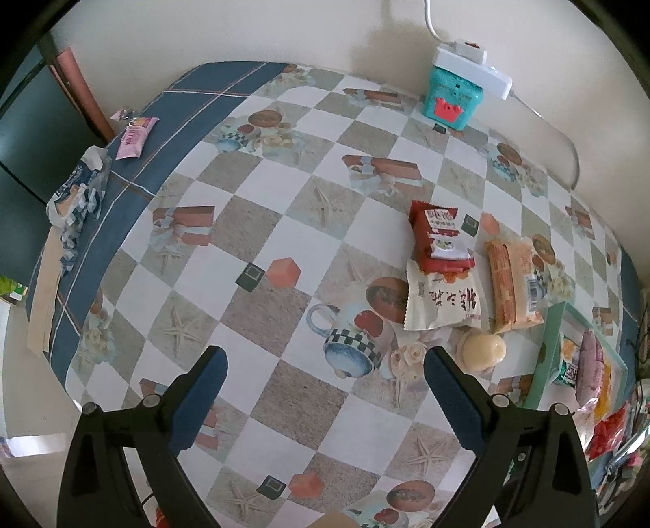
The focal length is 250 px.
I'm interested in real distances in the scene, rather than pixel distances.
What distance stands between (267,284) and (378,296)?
10.0 centimetres

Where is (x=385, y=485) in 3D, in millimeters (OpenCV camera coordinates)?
(56, 189, 165)

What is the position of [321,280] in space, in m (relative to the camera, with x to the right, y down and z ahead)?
(-0.002, 0.001, 0.225)

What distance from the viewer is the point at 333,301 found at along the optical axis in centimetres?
21.9

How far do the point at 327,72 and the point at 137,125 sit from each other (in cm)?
34.7

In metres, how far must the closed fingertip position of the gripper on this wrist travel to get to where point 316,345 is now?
0.080

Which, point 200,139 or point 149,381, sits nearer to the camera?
point 149,381

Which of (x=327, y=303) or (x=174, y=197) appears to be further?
(x=174, y=197)

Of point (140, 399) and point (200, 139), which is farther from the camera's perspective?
point (200, 139)

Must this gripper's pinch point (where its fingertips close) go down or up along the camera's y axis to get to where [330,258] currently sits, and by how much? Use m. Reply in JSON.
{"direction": "up", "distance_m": 0.053}

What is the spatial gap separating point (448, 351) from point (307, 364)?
13.0 centimetres

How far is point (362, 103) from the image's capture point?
12.12 inches

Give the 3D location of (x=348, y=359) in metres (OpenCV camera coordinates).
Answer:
(0.021, 0.068, 0.204)

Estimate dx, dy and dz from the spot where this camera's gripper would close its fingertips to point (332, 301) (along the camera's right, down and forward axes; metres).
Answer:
(0.008, -0.015, 0.088)

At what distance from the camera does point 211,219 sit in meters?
0.244

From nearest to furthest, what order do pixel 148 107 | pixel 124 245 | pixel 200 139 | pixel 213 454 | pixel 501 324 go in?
pixel 213 454
pixel 501 324
pixel 124 245
pixel 200 139
pixel 148 107

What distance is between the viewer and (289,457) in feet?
0.576

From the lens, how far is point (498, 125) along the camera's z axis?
0.291 meters

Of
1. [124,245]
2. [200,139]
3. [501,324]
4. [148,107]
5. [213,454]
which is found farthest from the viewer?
[148,107]

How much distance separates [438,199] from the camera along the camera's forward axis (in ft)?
0.829

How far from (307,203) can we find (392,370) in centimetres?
18.1

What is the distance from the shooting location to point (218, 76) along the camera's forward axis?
35.4 centimetres

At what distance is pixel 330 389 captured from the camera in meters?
0.196

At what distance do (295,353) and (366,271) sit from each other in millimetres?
98

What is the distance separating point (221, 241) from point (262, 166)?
10.4cm

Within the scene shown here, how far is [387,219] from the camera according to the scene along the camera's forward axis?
0.244m

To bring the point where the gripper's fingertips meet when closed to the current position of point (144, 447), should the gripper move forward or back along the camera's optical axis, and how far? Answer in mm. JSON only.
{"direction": "back", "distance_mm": 88}
